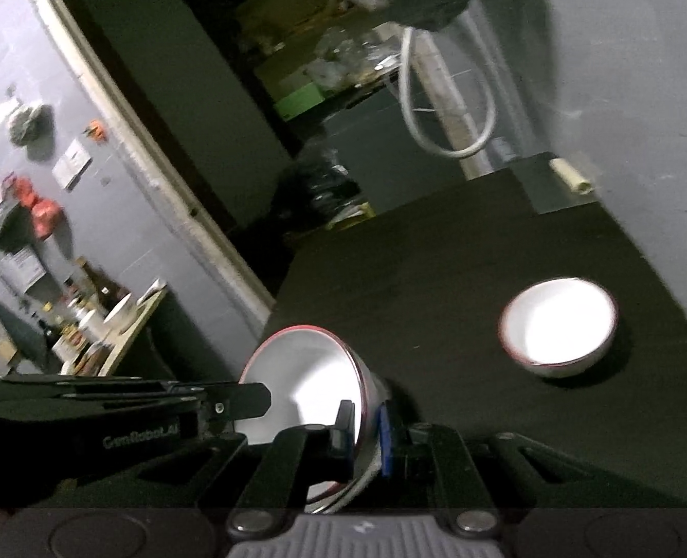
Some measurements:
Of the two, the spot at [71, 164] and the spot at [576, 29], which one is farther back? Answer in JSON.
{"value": "spot at [71, 164]"}
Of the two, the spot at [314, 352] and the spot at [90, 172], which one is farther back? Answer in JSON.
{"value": "spot at [90, 172]"}
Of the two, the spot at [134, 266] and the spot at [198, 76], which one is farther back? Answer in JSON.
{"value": "spot at [198, 76]"}
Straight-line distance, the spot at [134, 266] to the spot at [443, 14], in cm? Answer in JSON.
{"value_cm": 110.6}
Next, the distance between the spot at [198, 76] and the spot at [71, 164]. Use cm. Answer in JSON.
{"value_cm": 104.5}
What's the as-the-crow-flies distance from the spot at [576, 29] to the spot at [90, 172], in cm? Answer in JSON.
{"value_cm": 117.2}
